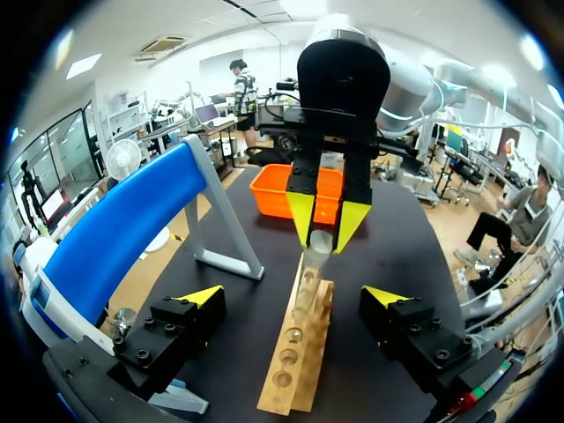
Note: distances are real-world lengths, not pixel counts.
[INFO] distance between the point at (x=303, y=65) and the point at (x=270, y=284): 346 millimetres.
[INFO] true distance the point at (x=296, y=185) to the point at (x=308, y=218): 33 millimetres.
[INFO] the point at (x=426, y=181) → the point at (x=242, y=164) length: 2512 millimetres.
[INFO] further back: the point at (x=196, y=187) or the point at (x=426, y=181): The point at (x=426, y=181).
